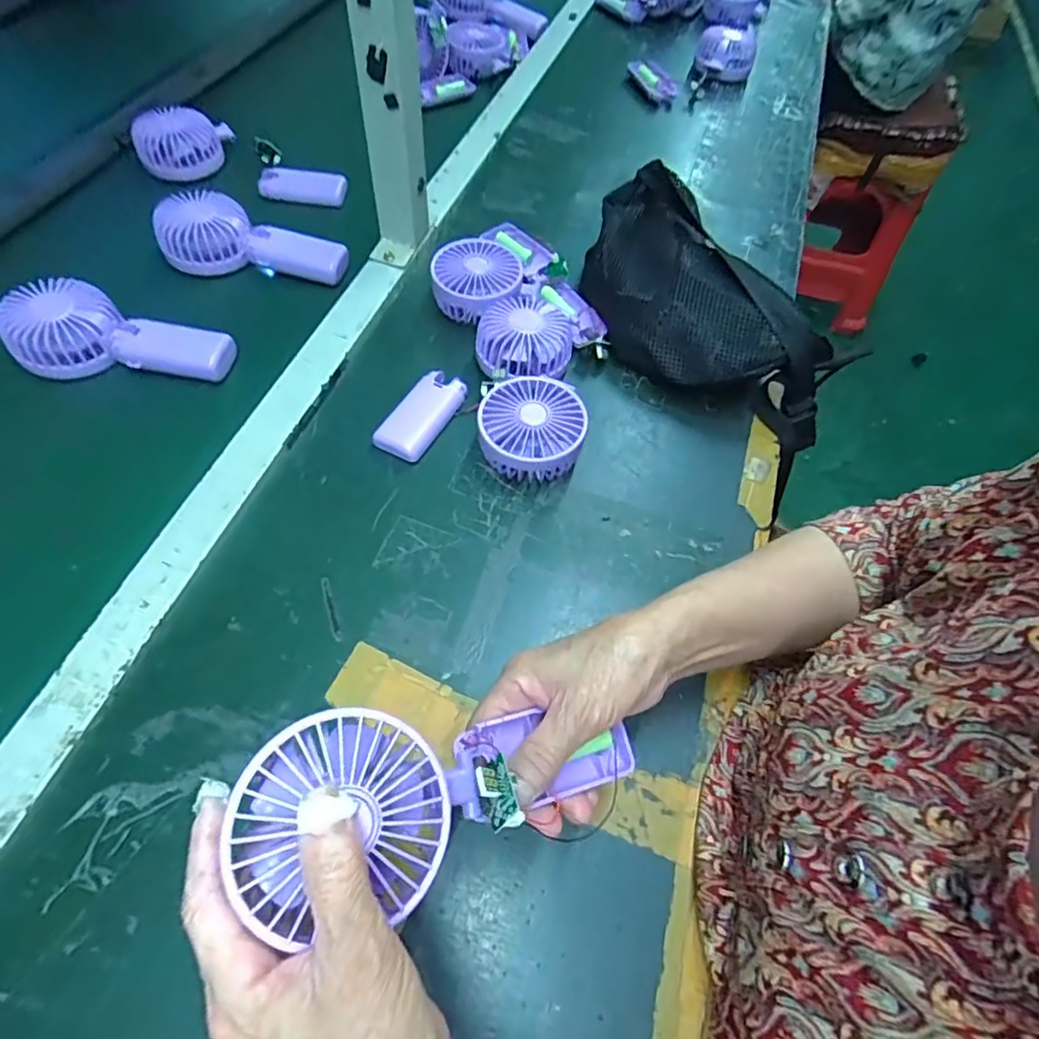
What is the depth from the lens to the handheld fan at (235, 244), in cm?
55.8
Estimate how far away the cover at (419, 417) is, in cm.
48.3
